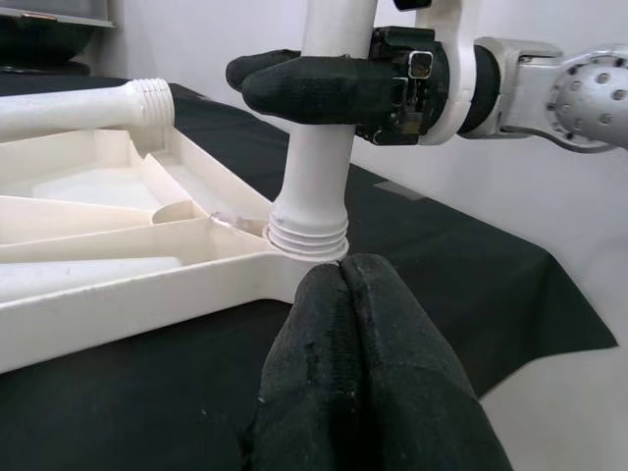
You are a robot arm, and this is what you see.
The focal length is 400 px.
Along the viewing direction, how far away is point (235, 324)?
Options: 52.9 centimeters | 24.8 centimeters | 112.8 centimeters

24.8 centimeters

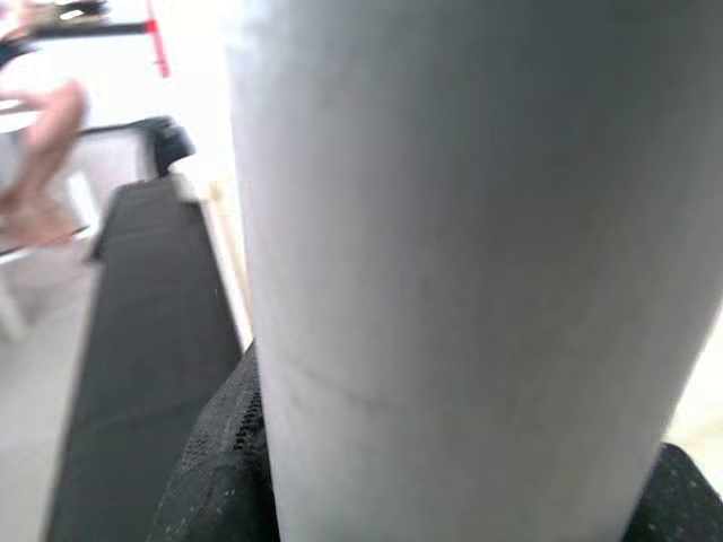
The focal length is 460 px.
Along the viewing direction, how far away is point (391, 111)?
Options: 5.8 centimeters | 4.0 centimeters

4.0 centimeters

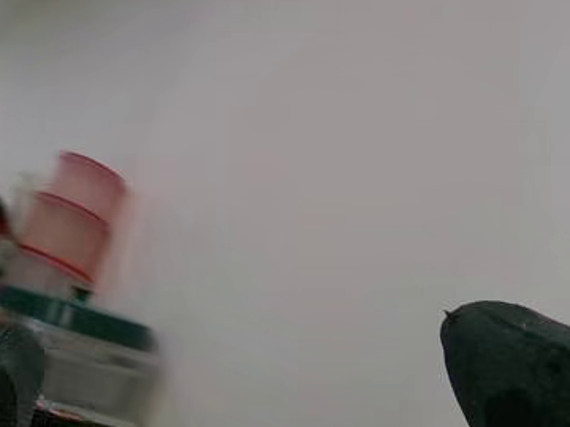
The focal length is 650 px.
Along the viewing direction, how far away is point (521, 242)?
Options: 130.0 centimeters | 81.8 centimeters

81.8 centimeters

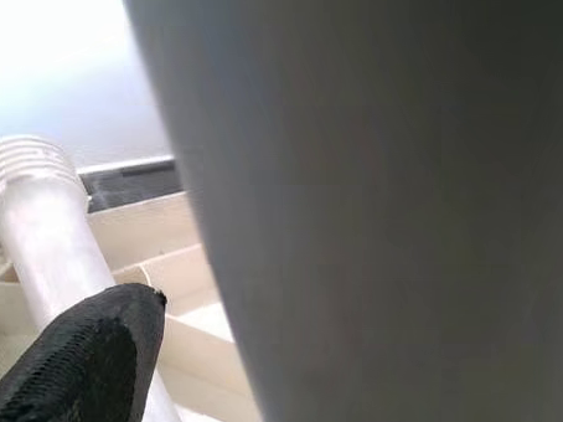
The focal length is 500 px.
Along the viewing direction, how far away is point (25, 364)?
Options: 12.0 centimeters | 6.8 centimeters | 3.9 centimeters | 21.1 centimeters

6.8 centimeters

